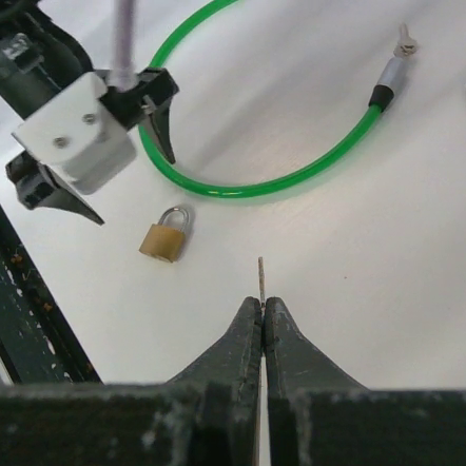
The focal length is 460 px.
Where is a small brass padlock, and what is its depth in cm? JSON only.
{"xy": [163, 241], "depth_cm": 43.6}
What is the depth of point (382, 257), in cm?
39.5
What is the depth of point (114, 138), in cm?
24.3
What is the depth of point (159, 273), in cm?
43.8
